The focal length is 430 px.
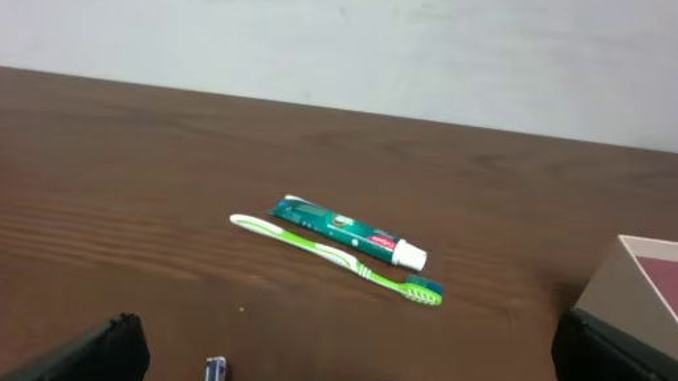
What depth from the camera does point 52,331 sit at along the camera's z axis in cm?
27.0

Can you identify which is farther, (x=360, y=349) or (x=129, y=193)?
(x=129, y=193)

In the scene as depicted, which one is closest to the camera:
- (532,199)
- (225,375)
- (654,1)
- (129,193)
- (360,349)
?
(225,375)

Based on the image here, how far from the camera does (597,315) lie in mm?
277

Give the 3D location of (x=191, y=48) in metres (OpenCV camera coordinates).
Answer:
(-0.202, -0.194, 0.582)

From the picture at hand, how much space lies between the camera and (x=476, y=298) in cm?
33.6

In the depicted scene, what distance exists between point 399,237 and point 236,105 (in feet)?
1.045

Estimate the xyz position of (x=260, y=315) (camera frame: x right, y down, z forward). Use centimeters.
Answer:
(-5.4, 8.6, 29.9)

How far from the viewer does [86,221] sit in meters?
0.358

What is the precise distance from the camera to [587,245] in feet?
1.344

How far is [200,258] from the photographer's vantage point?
33.8cm

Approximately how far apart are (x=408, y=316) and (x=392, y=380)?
5.4 cm

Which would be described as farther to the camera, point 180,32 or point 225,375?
point 180,32

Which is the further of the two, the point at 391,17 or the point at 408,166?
the point at 391,17

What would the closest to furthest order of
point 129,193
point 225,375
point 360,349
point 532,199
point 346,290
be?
1. point 225,375
2. point 360,349
3. point 346,290
4. point 129,193
5. point 532,199

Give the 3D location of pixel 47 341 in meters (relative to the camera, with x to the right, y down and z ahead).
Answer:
(-0.179, 0.093, 0.263)

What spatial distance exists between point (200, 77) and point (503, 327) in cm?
50.1

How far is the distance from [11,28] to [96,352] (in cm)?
69.6

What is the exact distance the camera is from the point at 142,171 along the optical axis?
429mm

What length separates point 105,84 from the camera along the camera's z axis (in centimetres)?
59.6

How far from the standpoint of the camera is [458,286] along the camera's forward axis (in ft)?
1.132

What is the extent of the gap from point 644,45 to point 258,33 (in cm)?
49.9

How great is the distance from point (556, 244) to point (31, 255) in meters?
0.444
